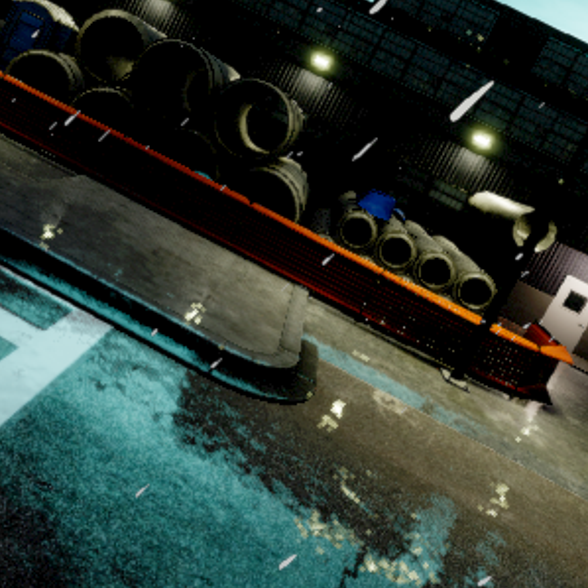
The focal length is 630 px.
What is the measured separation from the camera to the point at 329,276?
43.4ft

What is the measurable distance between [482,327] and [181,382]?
7124mm

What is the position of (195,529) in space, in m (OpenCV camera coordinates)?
(-0.83, 1.86, 5.60)

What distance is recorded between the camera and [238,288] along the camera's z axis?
1117 cm

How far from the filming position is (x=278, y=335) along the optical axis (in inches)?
394

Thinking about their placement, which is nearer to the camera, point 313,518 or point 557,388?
point 313,518

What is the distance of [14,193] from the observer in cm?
971

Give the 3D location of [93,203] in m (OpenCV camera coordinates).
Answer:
(-3.74, -1.71, 11.37)

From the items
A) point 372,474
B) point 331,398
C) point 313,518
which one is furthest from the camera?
point 331,398

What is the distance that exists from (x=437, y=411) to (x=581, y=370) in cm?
1287

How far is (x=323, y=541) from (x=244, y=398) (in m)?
2.20

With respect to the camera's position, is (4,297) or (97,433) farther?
(4,297)

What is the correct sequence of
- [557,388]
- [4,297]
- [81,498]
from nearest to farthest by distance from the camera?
[81,498] → [4,297] → [557,388]

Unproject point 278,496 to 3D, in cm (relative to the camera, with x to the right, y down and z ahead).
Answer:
(-18, 189, 667)

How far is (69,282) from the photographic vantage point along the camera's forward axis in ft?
27.3

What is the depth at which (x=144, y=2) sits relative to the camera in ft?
66.3

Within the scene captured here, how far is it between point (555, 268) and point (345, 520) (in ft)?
63.6

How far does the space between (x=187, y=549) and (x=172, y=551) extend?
5.9 inches

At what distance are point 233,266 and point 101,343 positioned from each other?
16.3 ft

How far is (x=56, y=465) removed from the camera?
17.6ft

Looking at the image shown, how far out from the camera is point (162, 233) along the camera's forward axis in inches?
467

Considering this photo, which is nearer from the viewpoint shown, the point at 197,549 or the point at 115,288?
the point at 197,549

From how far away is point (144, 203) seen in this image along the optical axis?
12973mm
